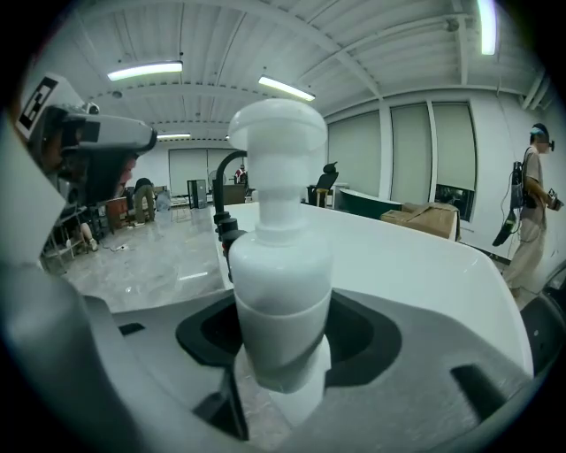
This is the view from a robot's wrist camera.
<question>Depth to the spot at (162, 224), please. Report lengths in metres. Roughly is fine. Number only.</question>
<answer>2.6</answer>
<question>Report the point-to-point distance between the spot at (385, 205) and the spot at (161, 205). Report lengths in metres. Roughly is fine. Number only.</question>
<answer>7.1</answer>
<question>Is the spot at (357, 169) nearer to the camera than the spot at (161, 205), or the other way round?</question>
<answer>spot at (357, 169)</answer>
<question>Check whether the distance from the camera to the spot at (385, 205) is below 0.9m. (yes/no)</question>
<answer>No</answer>
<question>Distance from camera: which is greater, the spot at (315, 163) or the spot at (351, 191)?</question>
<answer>spot at (315, 163)</answer>
